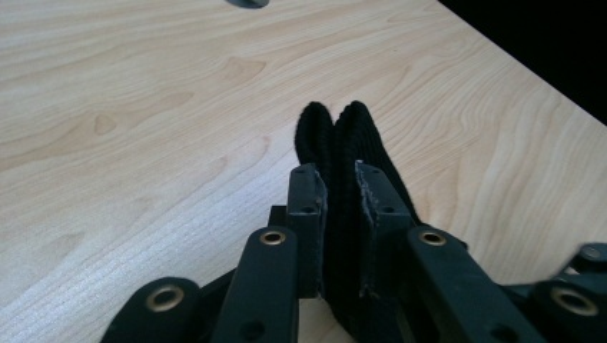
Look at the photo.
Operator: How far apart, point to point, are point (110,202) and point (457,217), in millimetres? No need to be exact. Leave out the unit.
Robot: 215
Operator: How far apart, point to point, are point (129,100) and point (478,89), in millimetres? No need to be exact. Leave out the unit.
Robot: 315
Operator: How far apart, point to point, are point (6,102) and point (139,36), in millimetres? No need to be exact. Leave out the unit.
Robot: 95
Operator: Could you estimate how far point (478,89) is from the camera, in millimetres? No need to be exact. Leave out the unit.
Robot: 315
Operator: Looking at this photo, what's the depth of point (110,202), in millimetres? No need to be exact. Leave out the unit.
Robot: 161
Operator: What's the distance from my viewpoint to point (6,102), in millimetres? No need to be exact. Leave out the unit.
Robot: 175
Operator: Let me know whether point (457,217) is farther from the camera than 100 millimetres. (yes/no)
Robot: Yes
